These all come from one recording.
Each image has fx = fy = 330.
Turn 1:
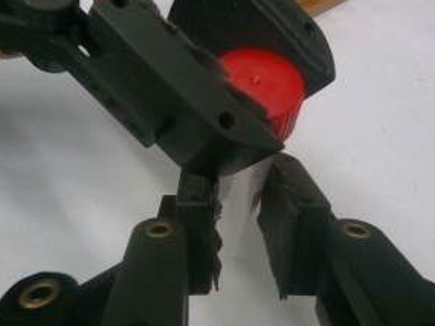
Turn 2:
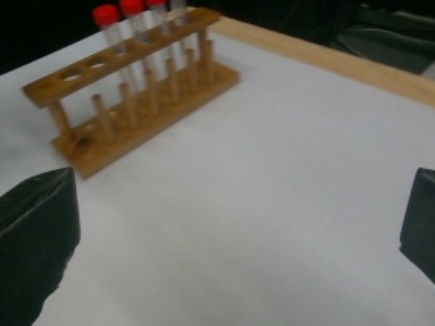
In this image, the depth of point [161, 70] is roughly 47.9cm.
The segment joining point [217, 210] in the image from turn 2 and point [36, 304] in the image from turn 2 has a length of 24.0cm.
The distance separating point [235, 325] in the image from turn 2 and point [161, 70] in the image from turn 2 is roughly 36.2cm.
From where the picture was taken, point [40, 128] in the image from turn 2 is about 39.6cm away.
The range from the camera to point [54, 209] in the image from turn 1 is 21.9cm.
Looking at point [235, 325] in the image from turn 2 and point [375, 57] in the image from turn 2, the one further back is point [375, 57] in the image from turn 2.
